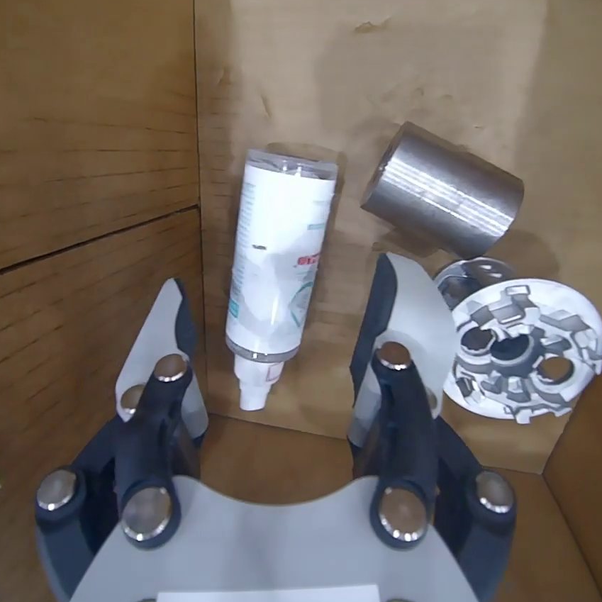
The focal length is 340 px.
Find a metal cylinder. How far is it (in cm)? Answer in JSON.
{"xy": [429, 187], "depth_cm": 11.9}
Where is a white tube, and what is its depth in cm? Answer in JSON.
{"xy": [287, 195], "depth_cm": 13.7}
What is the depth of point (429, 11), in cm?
13.3
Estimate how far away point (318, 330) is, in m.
0.198
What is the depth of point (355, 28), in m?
0.141
